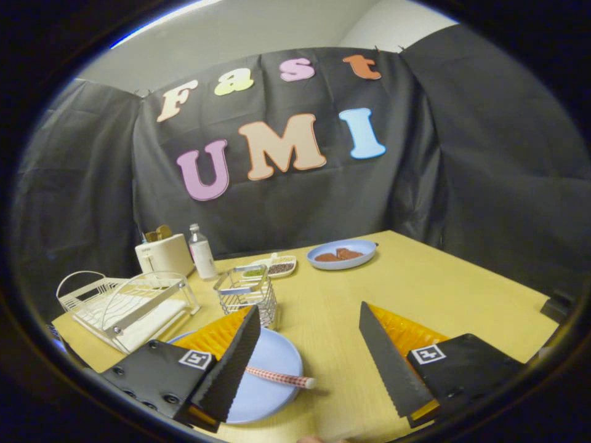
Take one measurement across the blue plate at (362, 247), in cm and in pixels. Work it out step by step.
Physical size ≈ 19.1 cm
Edges: (308, 259), (374, 250)
Size in pixels = √((374 - 308)² + (259 - 250)²) = 67 px
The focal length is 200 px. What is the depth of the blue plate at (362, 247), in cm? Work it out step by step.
Depth = focal length · physical size / size in pixels = 200 · 19.1 / 67 = 57.0 cm
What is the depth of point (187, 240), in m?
0.899
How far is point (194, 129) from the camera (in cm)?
80.2
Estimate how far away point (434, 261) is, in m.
0.420
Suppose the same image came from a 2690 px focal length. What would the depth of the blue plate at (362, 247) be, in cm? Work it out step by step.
Depth = focal length · physical size / size in pixels = 2690 · 19.1 / 67 = 766.9 cm
